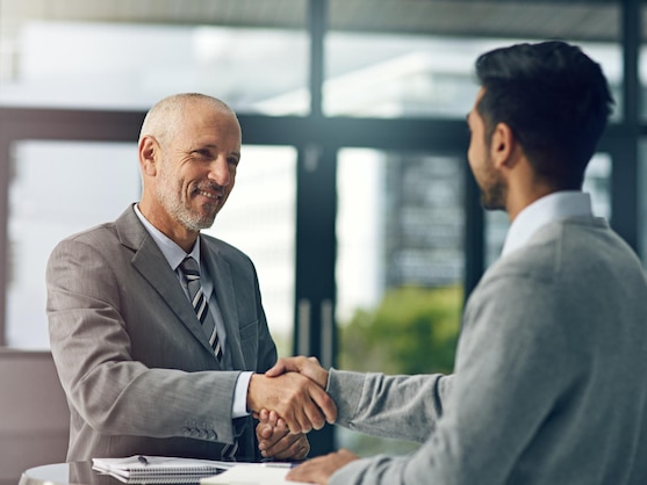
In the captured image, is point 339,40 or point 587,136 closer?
point 587,136

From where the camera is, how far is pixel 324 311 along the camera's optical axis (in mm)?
5117

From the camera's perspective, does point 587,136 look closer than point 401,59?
Yes

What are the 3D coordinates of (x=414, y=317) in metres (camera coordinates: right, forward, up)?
(0.45, 5.25, -0.38)

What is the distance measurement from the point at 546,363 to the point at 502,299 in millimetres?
99

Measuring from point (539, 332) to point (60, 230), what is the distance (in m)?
4.01

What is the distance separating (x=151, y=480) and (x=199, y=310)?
54 centimetres

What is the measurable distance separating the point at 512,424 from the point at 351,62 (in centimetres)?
406

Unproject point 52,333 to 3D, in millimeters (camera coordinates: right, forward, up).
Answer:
(-535, 2073, -180)

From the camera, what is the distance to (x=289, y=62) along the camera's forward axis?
17.1 feet

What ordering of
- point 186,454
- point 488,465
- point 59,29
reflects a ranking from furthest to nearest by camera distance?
point 59,29
point 186,454
point 488,465

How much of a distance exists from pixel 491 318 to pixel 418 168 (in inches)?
155

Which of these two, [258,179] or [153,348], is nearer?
[153,348]

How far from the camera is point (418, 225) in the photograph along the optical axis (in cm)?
528

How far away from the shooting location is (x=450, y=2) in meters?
5.40

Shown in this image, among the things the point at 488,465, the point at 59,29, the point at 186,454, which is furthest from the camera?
the point at 59,29

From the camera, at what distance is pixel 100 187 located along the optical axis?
506cm

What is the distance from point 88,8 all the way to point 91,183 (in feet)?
2.80

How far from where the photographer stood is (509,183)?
152cm

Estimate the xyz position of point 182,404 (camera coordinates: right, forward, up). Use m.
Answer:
(-0.26, 1.94, -0.30)

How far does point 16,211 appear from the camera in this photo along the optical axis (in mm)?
5044

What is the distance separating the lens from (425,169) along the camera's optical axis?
5.27m

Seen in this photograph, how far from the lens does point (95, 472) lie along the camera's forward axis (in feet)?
6.22
